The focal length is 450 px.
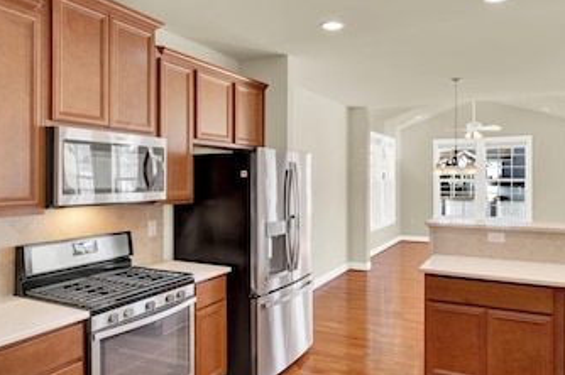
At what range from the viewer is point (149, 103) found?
2841 millimetres

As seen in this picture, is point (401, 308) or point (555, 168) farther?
point (555, 168)

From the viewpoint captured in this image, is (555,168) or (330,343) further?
(555,168)

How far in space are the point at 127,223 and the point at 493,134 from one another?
329 inches

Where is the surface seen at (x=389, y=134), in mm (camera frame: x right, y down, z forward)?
(2271, -1126, 9338)

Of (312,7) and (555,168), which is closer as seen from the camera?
(312,7)

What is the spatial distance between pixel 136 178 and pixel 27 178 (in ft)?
1.95

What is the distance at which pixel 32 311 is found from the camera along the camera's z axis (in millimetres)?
2193

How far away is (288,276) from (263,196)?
73 cm

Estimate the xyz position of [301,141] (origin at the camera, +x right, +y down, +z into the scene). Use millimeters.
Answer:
(253, -576, 5513)

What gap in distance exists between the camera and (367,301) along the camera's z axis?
212 inches

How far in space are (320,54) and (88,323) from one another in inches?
113

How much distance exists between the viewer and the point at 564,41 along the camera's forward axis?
350 centimetres

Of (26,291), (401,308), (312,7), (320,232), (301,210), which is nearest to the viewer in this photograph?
(26,291)

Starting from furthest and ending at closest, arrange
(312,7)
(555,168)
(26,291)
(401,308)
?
1. (555,168)
2. (401,308)
3. (312,7)
4. (26,291)

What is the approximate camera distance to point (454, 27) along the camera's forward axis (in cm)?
324

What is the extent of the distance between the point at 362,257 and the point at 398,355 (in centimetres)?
329

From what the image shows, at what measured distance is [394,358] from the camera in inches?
145

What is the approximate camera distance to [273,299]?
11.1 ft

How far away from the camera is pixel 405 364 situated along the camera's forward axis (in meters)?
3.59

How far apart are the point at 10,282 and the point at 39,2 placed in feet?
4.76

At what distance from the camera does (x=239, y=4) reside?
2.88m

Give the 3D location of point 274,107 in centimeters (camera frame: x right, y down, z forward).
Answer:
(-6, -73, 406)
